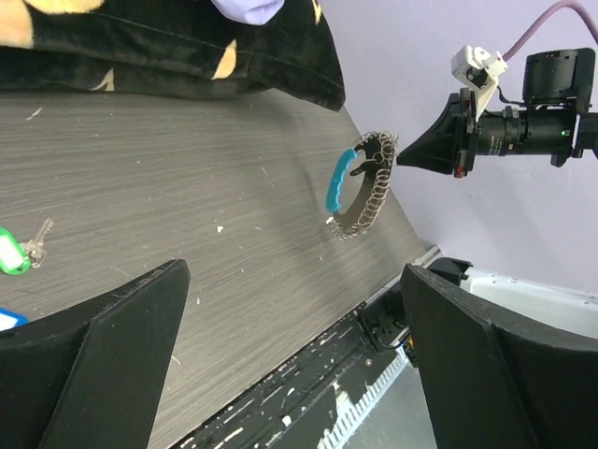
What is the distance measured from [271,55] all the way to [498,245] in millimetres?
640

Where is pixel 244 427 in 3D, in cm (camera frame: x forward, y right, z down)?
(39.7, -6.0, 21.9)

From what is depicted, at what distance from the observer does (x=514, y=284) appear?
1.708 feet

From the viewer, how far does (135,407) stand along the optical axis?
10.1cm

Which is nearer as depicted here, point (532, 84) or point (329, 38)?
point (532, 84)

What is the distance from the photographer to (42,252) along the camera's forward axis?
344 mm

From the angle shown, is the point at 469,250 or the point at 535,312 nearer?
the point at 535,312

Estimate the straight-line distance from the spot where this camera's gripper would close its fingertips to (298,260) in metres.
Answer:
0.42

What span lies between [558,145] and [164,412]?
53.5 centimetres

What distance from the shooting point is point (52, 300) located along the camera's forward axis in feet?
1.09

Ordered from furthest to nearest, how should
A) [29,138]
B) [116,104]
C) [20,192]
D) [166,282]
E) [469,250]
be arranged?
[469,250]
[116,104]
[29,138]
[20,192]
[166,282]

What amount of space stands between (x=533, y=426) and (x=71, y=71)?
459mm

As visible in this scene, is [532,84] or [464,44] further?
[464,44]

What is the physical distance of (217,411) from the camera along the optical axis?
387 mm

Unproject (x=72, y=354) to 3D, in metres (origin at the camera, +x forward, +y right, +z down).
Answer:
(0.073, -0.046, 0.026)

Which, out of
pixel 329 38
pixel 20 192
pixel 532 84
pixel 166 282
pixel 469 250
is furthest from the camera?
pixel 469 250

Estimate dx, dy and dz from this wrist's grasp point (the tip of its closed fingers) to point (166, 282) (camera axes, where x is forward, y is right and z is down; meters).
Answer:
(-0.025, -0.043, 0.002)

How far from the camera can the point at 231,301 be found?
45.7cm

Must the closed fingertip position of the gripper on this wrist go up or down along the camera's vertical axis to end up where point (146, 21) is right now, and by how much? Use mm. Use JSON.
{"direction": "up", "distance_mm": 227}

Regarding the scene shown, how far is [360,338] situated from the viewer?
580mm

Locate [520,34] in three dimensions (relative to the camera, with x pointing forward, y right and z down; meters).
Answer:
(0.705, 0.431, -0.373)

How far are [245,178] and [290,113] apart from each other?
0.755 ft

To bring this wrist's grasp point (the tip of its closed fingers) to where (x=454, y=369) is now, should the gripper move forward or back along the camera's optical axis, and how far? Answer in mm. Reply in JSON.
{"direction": "back", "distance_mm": 51}

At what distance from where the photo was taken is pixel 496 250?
0.82m

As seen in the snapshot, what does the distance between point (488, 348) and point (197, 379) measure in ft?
1.21

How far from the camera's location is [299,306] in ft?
1.73

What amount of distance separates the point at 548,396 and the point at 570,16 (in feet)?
2.79
